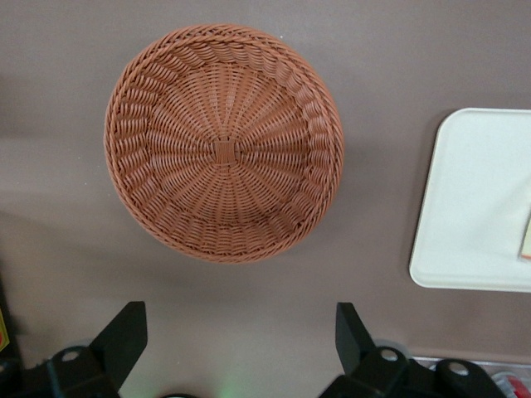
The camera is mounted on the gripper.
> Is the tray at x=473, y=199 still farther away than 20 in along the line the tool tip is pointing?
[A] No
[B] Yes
[A] No
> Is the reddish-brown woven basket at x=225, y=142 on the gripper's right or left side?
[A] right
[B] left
[B] left
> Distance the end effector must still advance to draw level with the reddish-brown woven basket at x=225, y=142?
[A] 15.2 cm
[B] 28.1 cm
[B] 28.1 cm
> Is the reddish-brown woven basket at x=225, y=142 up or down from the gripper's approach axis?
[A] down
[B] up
[B] up
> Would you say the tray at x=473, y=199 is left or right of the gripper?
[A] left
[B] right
[B] right
